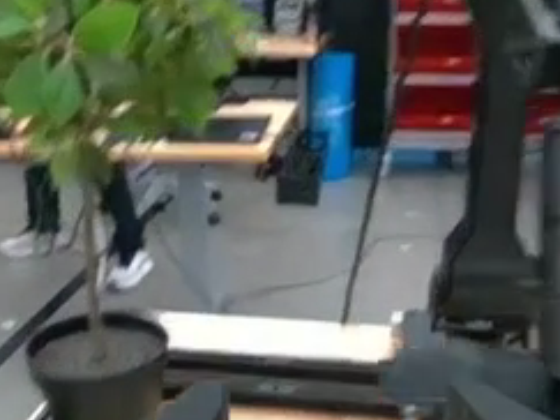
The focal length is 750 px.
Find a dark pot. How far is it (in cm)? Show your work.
Pixel: (107, 395)
Endpoints: (48, 402), (166, 349)
Apparent size = sqrt((166 - 48)^2 + (402 - 349)^2) = 129 px
Real size ≈ 10.3 cm
Distance = focal length * real size / apparent size = 750 * 10.3 / 129 = 59.9 cm
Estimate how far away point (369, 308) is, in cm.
292.0
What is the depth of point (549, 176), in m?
0.307
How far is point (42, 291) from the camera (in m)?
3.027
